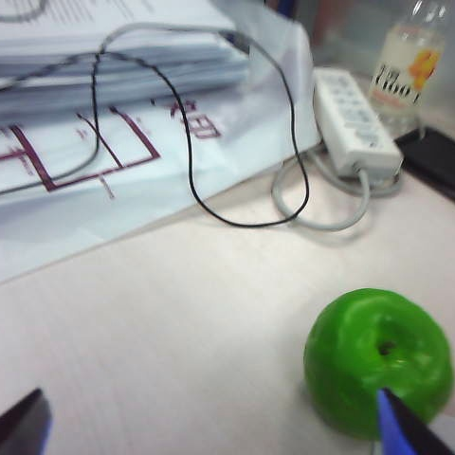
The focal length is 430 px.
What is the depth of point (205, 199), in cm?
36.7
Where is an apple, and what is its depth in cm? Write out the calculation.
Pixel: (372, 366)
Opposite edges: (307, 385), (445, 337)
Size in the image = √((445 − 307)² + (385 − 337)²) = 146 px
True size ≈ 7.9 cm
Depth = focal length × true size ÷ size in the image = 430 × 7.9 ÷ 146 = 23.3 cm
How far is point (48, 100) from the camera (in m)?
0.38
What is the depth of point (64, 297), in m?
0.29
